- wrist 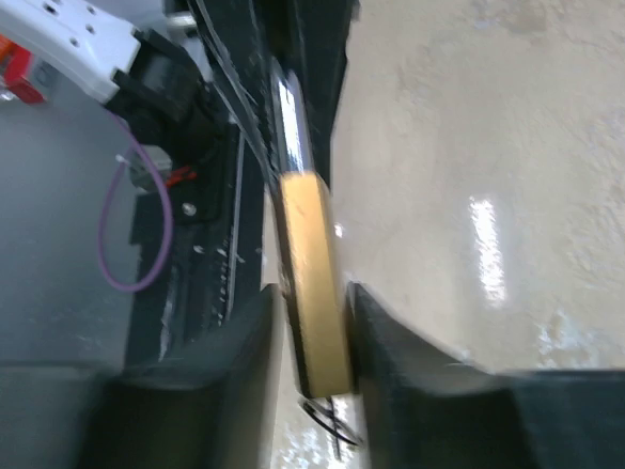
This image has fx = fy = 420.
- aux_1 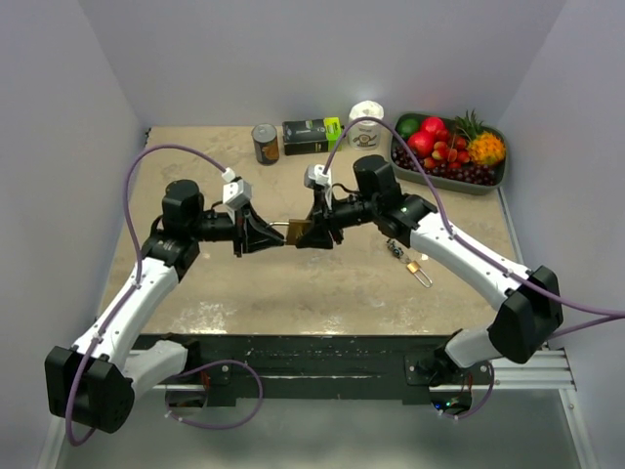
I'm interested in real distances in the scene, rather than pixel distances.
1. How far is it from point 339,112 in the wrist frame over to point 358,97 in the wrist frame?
I'd say 2.8 centimetres.
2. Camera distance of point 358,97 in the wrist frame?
The depth is 48.1 centimetres.
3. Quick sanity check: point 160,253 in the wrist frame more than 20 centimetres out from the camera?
yes
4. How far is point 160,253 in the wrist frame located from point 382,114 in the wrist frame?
I get 28.1 centimetres.
